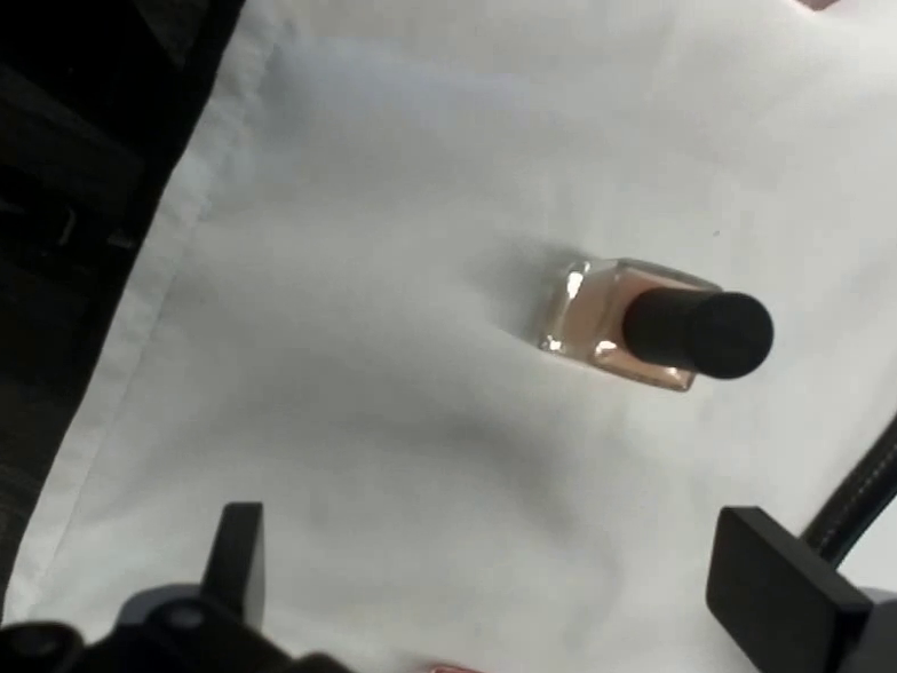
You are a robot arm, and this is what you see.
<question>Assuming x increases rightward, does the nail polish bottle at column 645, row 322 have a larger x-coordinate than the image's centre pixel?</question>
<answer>Yes</answer>
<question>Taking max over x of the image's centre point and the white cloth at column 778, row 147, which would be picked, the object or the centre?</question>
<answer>The object</answer>
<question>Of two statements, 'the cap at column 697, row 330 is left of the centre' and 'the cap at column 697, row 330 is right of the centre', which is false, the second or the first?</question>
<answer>The first</answer>
